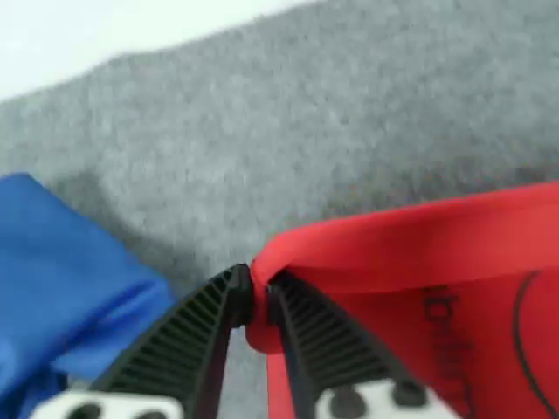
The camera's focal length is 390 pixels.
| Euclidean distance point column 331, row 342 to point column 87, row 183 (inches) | 8.6 |
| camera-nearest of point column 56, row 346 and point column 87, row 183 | point column 56, row 346 |
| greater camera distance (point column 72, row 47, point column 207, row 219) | point column 72, row 47 |
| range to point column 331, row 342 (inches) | 3.7 |
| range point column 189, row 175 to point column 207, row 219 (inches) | 1.3 |
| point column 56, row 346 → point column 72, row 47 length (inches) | 8.5 |
